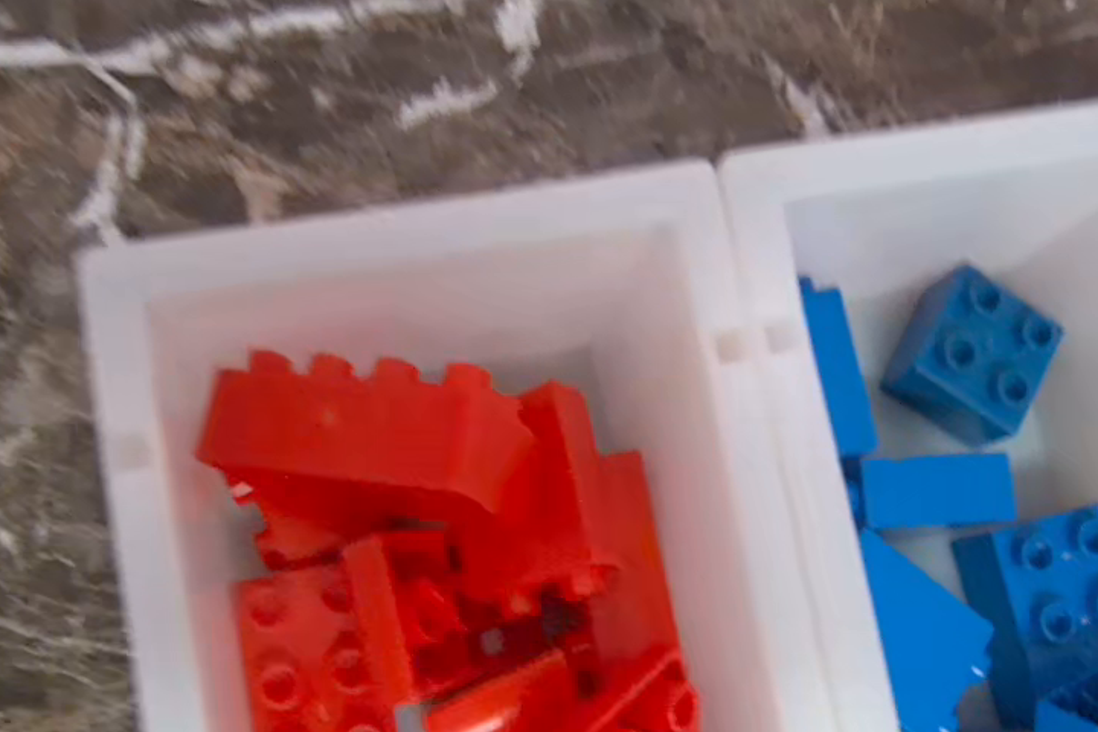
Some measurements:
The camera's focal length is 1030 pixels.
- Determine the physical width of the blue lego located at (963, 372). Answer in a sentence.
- Measured across, the blue lego located at (963, 372) comes to 1.4 in.
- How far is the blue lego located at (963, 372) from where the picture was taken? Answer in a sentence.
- The blue lego located at (963, 372) lies at roughly 10.2 in from the camera.
